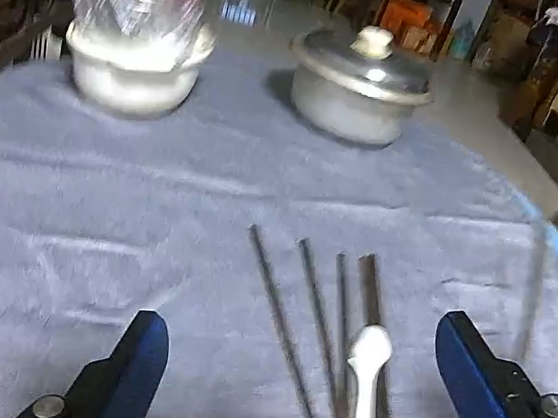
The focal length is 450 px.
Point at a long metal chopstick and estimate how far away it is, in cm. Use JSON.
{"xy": [535, 299], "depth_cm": 45.6}
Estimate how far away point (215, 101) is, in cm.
59.0
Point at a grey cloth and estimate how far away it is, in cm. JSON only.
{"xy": [67, 212], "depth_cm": 34.6}
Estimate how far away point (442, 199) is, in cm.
57.1
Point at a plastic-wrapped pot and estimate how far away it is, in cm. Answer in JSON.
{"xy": [136, 59], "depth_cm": 43.3}
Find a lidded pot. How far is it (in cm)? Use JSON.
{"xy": [358, 96], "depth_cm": 55.2}
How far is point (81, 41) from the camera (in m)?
0.433
